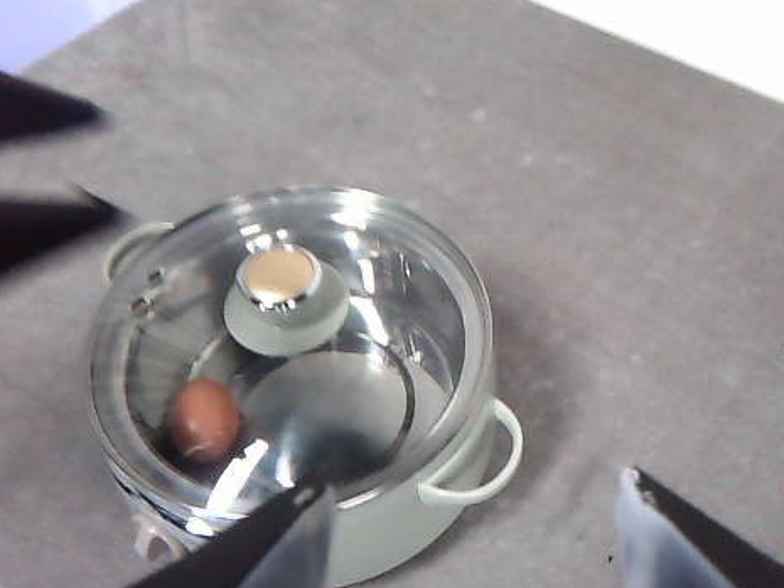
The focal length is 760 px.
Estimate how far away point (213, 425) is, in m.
0.481
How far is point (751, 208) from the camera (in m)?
0.701
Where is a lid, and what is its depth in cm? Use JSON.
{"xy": [299, 337], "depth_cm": 41.8}
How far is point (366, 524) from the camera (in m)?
0.421
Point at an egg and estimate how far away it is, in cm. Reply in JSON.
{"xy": [204, 416], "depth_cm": 48.0}
